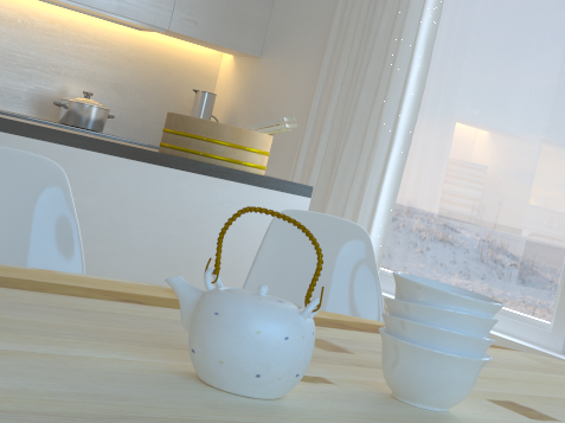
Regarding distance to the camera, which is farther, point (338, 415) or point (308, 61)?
point (308, 61)

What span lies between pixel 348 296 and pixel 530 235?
1.82 m

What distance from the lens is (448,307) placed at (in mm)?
1335

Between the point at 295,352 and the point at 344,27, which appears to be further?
the point at 344,27

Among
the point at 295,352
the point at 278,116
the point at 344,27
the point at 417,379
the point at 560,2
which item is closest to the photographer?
the point at 295,352

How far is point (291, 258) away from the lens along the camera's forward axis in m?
2.58

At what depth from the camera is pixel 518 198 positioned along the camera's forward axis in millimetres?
4300

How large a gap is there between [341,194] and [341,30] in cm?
86

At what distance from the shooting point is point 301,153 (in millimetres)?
5186

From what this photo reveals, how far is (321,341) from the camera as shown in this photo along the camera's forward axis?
1.72 metres

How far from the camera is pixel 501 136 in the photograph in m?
4.42

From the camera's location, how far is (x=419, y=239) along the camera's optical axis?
470 centimetres

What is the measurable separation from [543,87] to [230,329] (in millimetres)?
3376

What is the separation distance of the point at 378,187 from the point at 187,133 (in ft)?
4.76

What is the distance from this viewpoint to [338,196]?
486 cm

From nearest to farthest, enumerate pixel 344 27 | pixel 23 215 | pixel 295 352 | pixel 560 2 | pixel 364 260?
pixel 295 352 < pixel 23 215 < pixel 364 260 < pixel 560 2 < pixel 344 27

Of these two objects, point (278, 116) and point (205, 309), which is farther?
point (278, 116)

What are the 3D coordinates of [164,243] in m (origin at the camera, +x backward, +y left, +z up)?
(-3.25, 0.37, -0.10)

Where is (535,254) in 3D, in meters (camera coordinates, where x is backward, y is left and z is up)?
(-4.19, -1.00, -0.17)

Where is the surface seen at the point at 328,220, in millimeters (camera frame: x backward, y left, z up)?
(-2618, -115, -23)

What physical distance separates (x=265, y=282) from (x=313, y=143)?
2.67 metres

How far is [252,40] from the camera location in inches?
224

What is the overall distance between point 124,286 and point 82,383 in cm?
75
